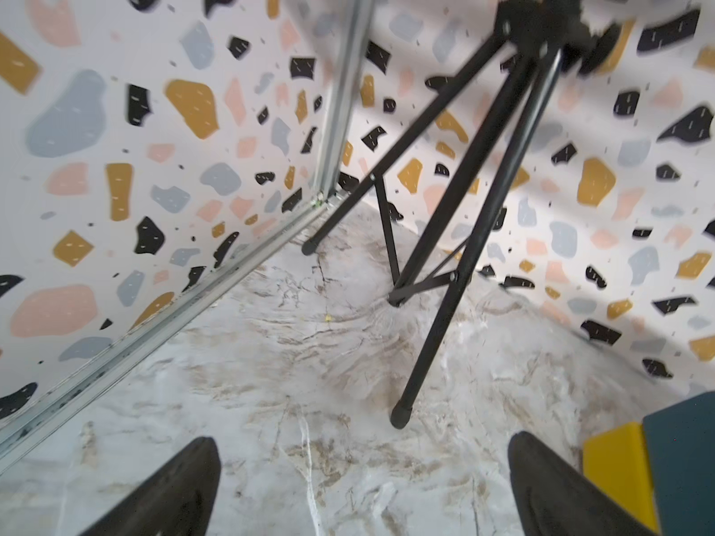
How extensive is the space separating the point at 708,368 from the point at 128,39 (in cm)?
74.5

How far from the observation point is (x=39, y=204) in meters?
0.22

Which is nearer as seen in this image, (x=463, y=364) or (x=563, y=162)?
(x=463, y=364)

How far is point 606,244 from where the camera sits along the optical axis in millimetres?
415

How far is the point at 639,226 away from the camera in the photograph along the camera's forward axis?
0.39 meters

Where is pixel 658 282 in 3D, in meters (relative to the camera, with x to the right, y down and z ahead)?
(0.415, 0.020, 0.404)

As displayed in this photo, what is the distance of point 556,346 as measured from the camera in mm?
428

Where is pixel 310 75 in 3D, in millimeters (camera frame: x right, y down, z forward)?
(-62, -240, 409)

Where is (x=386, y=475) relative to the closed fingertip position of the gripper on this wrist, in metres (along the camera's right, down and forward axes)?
(0.025, 0.124, 0.173)

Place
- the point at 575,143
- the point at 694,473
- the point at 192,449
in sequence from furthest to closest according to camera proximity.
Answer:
the point at 575,143 → the point at 694,473 → the point at 192,449

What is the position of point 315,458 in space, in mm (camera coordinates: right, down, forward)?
(-37, 159, 262)

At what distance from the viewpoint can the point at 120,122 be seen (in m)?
0.24

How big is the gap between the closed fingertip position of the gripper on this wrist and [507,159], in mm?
204

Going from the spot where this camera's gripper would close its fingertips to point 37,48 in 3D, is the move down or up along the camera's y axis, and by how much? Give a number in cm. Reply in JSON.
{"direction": "up", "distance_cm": 17.6}

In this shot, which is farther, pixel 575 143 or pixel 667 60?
pixel 575 143

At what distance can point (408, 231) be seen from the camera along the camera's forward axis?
52.8 centimetres

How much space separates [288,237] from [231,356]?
187mm

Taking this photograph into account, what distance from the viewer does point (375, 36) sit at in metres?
0.42

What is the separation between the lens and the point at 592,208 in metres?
0.40

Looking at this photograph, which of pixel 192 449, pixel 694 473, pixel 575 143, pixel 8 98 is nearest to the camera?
pixel 192 449

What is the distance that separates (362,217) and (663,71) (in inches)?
15.09

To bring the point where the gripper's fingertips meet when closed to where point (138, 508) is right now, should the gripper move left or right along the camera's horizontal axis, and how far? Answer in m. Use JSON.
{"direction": "left", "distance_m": 0.050}

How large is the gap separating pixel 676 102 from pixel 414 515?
1.546 ft

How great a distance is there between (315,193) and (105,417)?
40.4cm

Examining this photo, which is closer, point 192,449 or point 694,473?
point 192,449

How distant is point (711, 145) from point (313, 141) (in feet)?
1.59

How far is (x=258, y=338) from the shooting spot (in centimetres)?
32.1
